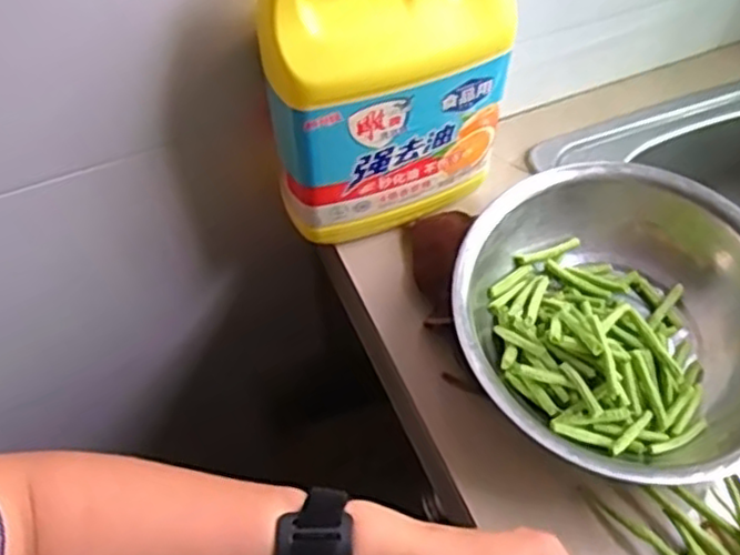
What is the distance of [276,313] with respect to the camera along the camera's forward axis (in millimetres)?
925

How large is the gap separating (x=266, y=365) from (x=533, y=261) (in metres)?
0.450

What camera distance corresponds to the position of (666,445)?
1.730 ft

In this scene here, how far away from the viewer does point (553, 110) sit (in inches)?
29.45

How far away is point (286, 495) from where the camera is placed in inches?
14.96

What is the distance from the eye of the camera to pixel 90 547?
0.345 metres

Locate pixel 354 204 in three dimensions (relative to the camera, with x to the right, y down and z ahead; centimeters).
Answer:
(-1.1, -5.8, 59.7)

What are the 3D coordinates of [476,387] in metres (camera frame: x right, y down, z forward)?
(0.084, 0.085, 0.575)

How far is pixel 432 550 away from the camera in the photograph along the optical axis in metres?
0.365

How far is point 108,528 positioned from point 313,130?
11.02 inches

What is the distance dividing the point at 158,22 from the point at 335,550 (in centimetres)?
39.9

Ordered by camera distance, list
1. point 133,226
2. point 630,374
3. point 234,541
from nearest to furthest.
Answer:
point 234,541 → point 630,374 → point 133,226

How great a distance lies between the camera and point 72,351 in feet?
2.466

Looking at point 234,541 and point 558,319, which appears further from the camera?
point 558,319

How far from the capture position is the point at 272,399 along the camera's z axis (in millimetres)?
978

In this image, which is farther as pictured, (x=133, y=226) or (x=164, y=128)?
(x=133, y=226)

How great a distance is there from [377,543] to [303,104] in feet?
0.904

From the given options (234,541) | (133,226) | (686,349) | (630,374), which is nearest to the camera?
(234,541)

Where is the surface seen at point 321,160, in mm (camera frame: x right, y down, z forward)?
(-34, -85, 542)

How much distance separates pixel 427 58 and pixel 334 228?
0.178 meters

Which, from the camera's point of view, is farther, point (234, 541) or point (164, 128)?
point (164, 128)

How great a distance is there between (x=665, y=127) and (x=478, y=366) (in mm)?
380

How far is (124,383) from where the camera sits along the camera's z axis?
2.676ft
